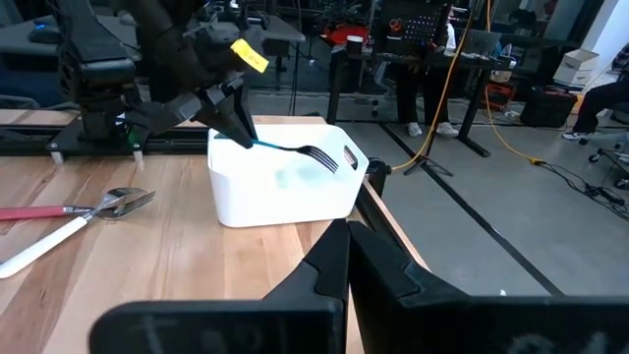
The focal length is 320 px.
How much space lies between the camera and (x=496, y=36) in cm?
245.6

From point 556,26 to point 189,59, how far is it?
5.38m

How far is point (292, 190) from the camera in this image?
0.37 metres

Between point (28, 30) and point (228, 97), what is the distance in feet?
2.81

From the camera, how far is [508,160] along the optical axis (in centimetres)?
284.4

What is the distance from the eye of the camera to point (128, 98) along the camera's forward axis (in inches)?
19.05

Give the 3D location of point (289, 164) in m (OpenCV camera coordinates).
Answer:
(-0.048, -0.020, 0.496)

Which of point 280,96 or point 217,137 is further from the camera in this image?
point 280,96

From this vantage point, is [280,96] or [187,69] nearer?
[187,69]

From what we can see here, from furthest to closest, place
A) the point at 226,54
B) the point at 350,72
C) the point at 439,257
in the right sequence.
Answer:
the point at 350,72
the point at 439,257
the point at 226,54

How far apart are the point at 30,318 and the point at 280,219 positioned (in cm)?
24.0

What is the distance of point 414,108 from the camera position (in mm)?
3144

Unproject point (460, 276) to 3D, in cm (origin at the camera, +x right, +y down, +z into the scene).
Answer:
(69.2, 49.0, 156.4)

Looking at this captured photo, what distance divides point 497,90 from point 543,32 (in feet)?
4.46

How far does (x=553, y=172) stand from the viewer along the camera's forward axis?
276.2cm

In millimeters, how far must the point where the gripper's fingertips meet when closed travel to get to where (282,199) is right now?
269

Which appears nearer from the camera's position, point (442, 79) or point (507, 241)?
point (507, 241)

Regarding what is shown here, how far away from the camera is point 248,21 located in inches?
34.83

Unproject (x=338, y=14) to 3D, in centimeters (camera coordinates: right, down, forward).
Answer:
(14.6, -129.2, 251.4)

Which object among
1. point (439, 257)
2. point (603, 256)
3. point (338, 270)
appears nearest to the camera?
point (338, 270)

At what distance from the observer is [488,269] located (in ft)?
5.34

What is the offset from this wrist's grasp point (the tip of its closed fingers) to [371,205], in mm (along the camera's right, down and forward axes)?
(60, 20, 336)

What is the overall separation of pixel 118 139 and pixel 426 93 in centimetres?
292.3

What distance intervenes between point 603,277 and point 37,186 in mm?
2331

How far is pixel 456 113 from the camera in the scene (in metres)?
3.52

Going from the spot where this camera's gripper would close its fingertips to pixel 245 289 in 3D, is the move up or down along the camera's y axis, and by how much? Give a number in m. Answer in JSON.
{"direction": "down", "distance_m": 0.093}

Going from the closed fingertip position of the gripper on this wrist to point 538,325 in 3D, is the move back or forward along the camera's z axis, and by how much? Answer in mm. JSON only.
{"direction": "back", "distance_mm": 74}
